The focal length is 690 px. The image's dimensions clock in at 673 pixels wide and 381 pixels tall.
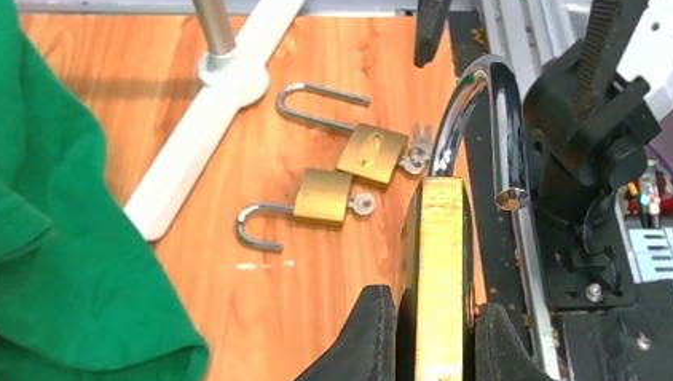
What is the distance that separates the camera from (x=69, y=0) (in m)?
0.78

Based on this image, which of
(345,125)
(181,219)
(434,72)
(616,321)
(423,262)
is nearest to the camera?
(423,262)

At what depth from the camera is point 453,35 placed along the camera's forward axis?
27.50 inches

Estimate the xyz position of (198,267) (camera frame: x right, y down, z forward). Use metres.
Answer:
(-0.100, 0.058, 0.534)

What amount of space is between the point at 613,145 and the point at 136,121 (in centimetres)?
40.0

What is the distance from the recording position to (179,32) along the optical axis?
0.70 metres

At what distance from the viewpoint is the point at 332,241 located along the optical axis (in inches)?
21.39

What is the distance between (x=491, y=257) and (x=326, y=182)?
0.14 meters

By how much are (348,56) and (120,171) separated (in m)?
0.23

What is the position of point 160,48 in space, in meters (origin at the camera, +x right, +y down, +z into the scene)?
(-0.160, -0.132, 0.684)

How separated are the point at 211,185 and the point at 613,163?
31.7cm

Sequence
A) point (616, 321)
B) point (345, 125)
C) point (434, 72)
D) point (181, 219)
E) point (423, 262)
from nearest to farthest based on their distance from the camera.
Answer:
point (423, 262), point (616, 321), point (181, 219), point (345, 125), point (434, 72)

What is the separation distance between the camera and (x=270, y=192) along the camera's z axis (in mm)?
574

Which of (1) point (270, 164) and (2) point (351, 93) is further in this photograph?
(2) point (351, 93)

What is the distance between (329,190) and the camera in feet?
1.82

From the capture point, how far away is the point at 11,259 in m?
0.34

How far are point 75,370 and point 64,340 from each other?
4.6 centimetres

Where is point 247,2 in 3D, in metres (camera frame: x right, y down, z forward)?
(-0.092, -0.204, 0.787)

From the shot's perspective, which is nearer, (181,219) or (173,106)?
(181,219)

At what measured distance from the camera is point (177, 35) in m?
0.69

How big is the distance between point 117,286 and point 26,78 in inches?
5.74

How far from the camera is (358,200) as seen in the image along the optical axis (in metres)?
0.56

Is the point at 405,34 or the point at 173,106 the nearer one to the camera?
the point at 173,106
